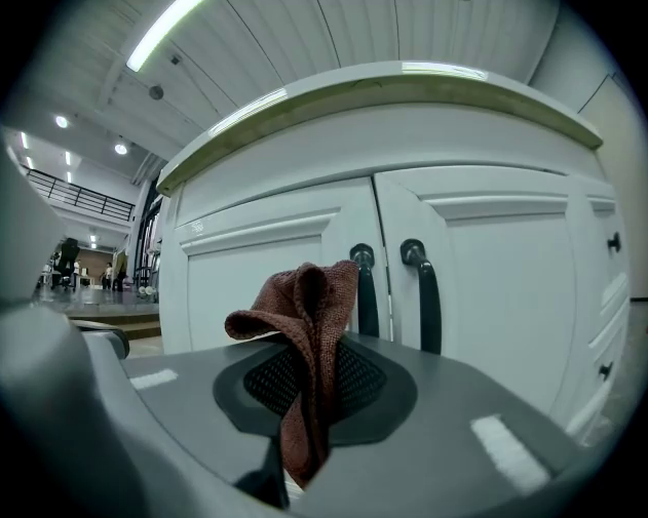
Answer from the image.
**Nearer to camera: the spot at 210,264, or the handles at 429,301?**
The handles at 429,301 is in front.

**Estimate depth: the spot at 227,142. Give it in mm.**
Depth: 156 mm.

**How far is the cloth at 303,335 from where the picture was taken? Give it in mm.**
The camera is 84 mm from the cloth at 303,335.

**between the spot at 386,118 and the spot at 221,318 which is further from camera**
It would be the spot at 221,318.

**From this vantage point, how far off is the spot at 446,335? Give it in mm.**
Looks like 92 mm.

